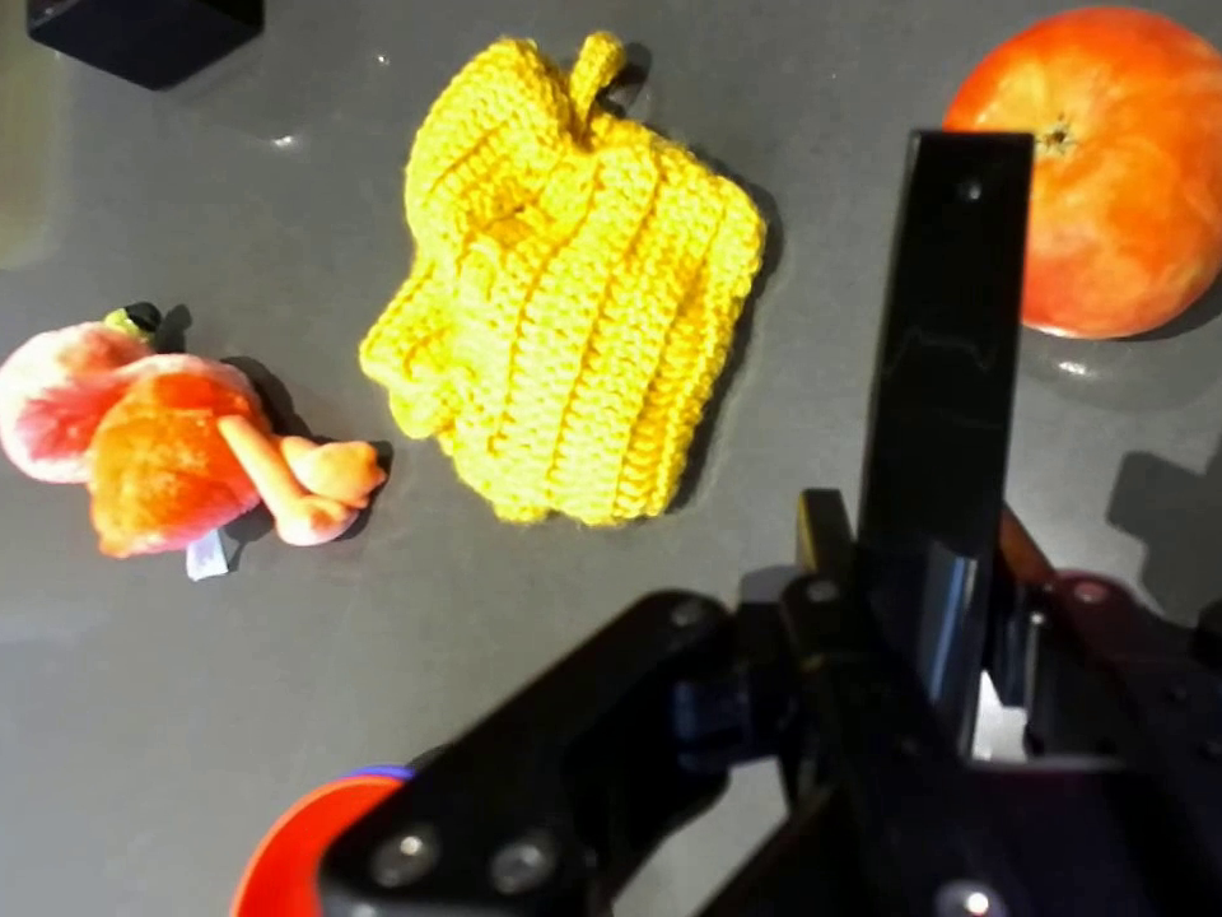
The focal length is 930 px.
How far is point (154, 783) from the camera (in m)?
0.50
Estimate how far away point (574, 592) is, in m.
0.39
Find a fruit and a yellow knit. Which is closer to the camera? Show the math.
Fruit: at (1109, 80), depth ≈ 22.9 cm
Yellow knit: at (542, 348), depth ≈ 34.6 cm
Comparison: 22.9 < 34.6
Answer: fruit
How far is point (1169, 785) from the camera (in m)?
0.09
